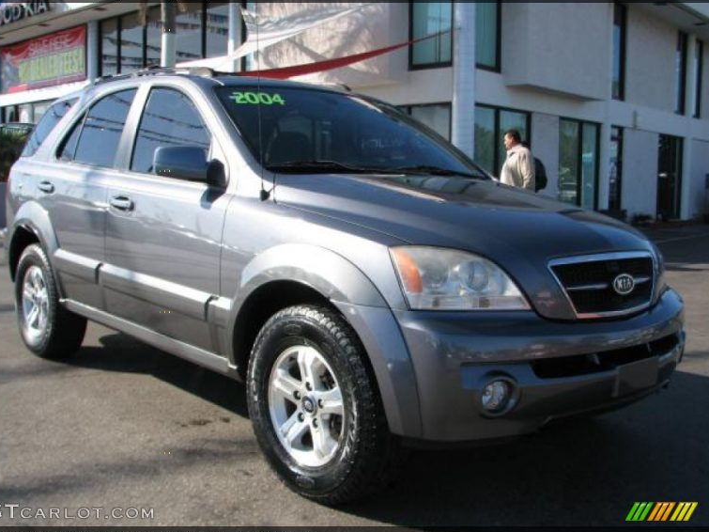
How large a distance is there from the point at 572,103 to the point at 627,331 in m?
15.2

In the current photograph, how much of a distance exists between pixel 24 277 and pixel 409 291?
3758 millimetres

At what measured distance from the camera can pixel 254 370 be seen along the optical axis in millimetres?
3349

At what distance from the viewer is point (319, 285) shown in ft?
9.97

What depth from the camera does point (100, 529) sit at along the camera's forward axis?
2.98 metres

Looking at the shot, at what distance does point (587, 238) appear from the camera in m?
3.18

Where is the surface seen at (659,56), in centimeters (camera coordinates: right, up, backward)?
(837, 573, -2058)

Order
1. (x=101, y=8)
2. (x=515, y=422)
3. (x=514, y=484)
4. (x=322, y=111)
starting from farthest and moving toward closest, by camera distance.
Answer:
(x=101, y=8)
(x=322, y=111)
(x=514, y=484)
(x=515, y=422)

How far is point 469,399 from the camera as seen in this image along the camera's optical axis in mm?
2730

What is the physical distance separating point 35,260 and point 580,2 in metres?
14.4

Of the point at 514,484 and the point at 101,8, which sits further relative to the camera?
the point at 101,8

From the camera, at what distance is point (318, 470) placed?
3.10m

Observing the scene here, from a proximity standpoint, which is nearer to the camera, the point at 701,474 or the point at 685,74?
the point at 701,474

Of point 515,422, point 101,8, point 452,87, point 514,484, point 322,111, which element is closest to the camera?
point 515,422

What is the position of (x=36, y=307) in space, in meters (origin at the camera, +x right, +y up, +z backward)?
(-2.31, -0.30, -5.41)

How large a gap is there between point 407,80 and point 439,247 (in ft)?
39.6

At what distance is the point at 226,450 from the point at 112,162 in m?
1.98

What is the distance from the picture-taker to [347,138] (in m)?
4.13

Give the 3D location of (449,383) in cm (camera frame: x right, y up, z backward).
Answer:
(34, -42, -272)

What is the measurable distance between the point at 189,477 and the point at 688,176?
22418mm

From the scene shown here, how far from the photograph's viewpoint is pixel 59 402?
447 cm

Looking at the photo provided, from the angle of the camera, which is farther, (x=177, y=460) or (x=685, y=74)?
(x=685, y=74)

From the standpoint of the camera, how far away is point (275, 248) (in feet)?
10.8
